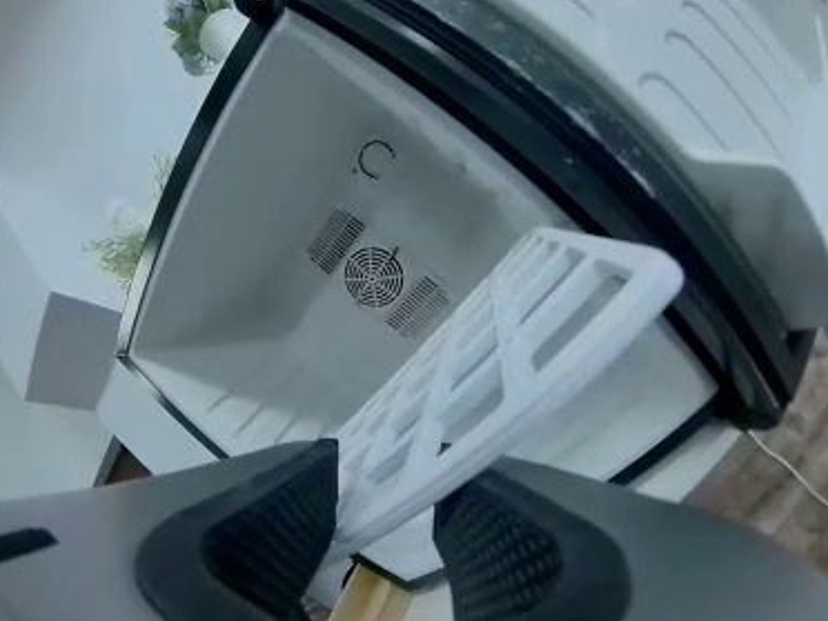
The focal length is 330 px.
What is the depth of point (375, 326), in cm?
45.6
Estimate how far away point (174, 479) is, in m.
0.070
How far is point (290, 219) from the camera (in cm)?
40.0
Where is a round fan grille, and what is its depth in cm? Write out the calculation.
Location: (372, 274)
Edge pixels: (372, 248), (372, 308)
Size in the image = 308 - 248 = 60 px
Real size ≈ 8.0 cm
Distance from the camera = focal length * real size / size in the image = 330 * 8.0 / 60 = 44.0 cm
